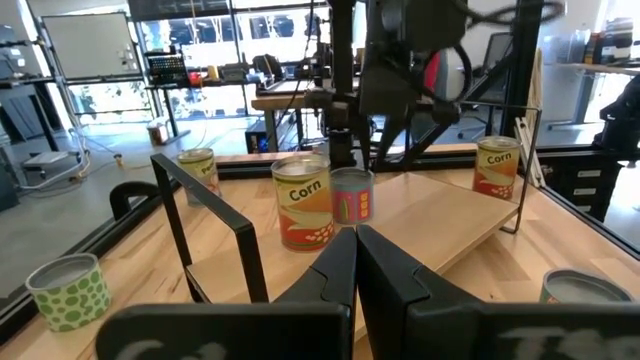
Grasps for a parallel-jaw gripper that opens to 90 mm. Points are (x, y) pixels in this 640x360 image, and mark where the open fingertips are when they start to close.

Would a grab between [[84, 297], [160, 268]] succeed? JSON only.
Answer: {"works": false, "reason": "finger_hits_object"}

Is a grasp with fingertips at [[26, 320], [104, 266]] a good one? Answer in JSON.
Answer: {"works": true}

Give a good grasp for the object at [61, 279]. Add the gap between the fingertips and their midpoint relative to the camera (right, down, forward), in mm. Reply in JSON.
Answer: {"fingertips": [[23, 313], [113, 272]], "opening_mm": 84, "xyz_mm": [-283, 122, 362]}

